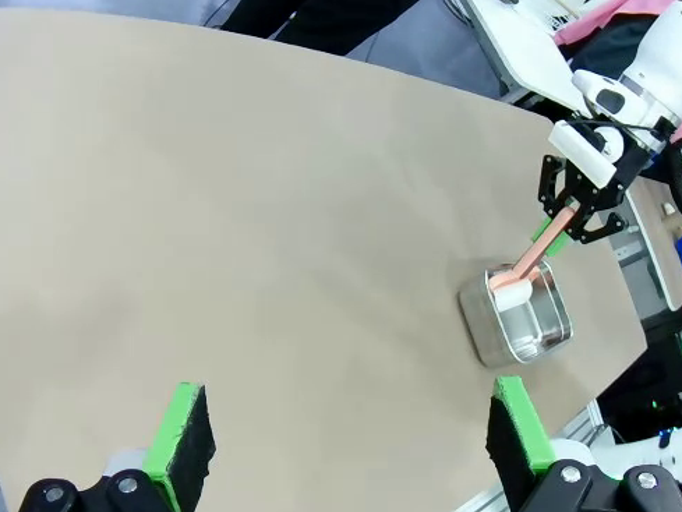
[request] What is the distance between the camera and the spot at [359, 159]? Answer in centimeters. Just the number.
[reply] 61.2
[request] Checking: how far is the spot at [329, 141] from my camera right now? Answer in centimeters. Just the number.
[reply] 59.3
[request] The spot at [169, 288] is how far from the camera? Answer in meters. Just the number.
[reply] 0.399
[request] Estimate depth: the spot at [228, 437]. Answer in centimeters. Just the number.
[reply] 37.8
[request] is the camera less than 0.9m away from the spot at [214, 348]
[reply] yep
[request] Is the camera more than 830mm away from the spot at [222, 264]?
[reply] nope
